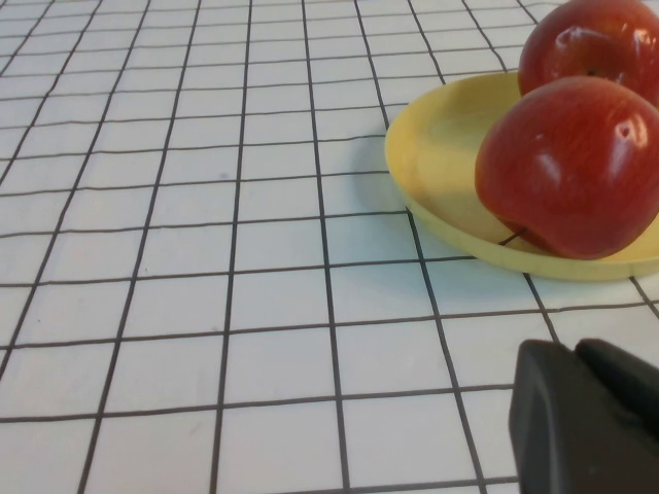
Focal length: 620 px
The spot at x=588, y=328 is how far from the camera?
Answer: Around 26.6 centimeters.
For this image, determine the depth of the spot at x=230, y=143.
Answer: Around 38.8 centimeters.
Out of the spot at x=439, y=113 and the spot at x=356, y=375, which one is the farther away?
Answer: The spot at x=439, y=113.
please estimate depth for the spot at x=536, y=389
Answer: Around 9.6 centimeters.
distance the spot at x=171, y=448 and the spot at x=439, y=113
Answer: Around 25.2 centimeters.
13 centimeters: is the spot at x=198, y=425 farther than that from the camera?
Answer: Yes.
Estimate how far from the lens the spot at x=171, y=448 is.
Answer: Around 23.4 centimeters.
Can you estimate how far the spot at x=356, y=375 is from the spot at x=536, y=389?
Answer: Around 16.2 centimeters.
